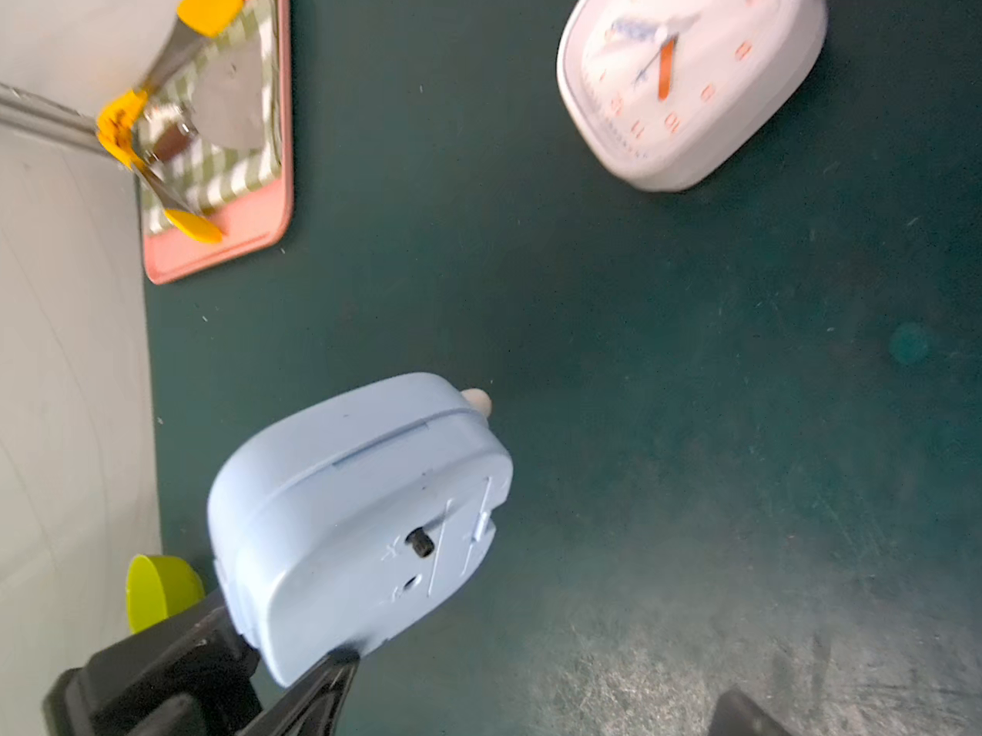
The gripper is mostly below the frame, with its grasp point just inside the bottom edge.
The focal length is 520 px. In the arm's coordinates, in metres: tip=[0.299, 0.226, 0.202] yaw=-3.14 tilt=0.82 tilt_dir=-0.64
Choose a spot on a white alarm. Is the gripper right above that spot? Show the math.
White alarm: at (682, 61)
Where the gripper would land: (721, 550)
Error right in the picture ≈ -0.008 m
Error up in the picture ≈ 0.195 m
Picture right, in the arm's axes = (cos(yaw), sin(yaw)) = (cos(-3.14), sin(-3.14)) = (-1.000, -0.002)
Picture up, in the arm's axes = (-sin(yaw), cos(yaw)) = (0.002, -1.000)
Move = error right × picture right + error up × picture up = -0.008 × (-1.000, -0.002) + 0.195 × (0.002, -1.000) = (0.008, -0.195) m
Target = tip + move = (0.299, 0.226) + (0.008, -0.195) = (0.307, 0.031) m
Length of the move = √(0.008² + (-0.195)²) = 0.195 m
Lined up (within 0.02 m)? 0.195 ≥ 0.02, so no
